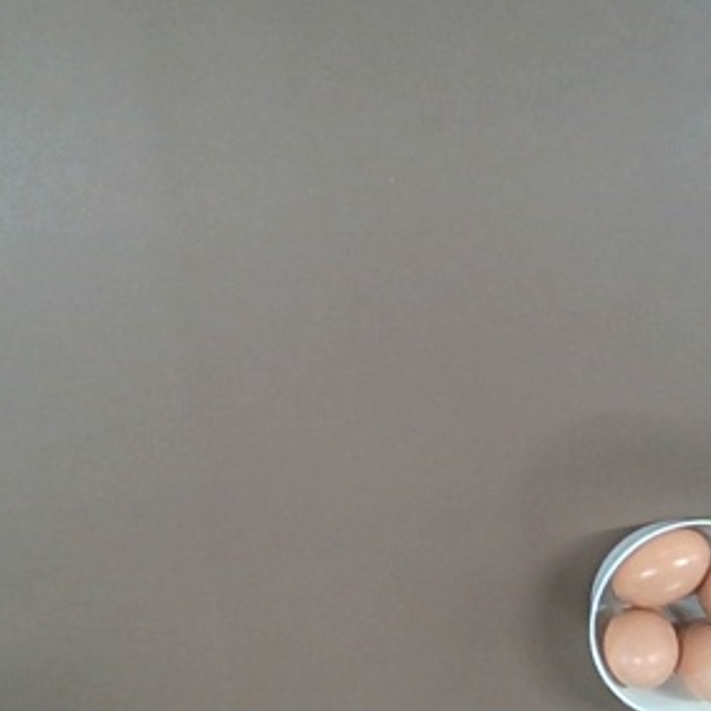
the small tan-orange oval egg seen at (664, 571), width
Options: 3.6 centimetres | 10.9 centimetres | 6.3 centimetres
3.6 centimetres
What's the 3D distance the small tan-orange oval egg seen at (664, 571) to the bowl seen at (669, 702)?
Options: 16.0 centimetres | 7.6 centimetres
7.6 centimetres
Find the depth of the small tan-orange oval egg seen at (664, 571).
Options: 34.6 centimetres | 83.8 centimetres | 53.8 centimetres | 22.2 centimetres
53.8 centimetres
